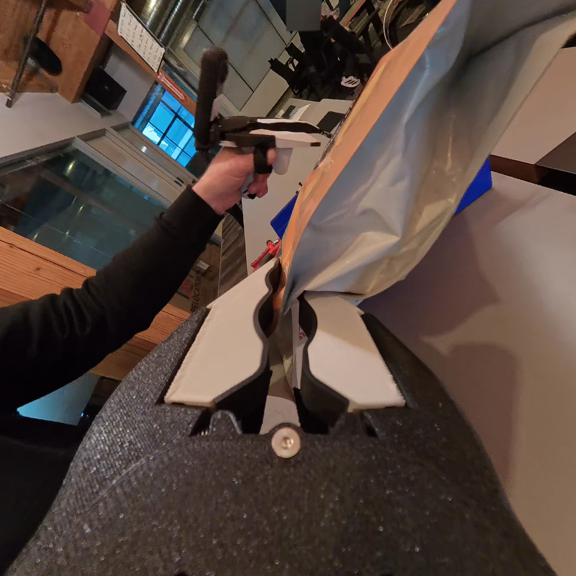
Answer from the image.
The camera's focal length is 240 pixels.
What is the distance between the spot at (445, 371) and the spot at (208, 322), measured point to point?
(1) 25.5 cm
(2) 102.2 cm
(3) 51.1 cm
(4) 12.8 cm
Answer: (1) 25.5 cm
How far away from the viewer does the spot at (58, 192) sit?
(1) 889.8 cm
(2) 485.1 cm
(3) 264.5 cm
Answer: (3) 264.5 cm
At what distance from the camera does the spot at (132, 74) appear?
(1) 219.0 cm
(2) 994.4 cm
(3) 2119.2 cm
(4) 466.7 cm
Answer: (4) 466.7 cm
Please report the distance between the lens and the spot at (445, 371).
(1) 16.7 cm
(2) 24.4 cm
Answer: (2) 24.4 cm
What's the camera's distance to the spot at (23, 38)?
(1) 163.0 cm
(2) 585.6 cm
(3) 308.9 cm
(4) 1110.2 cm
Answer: (3) 308.9 cm
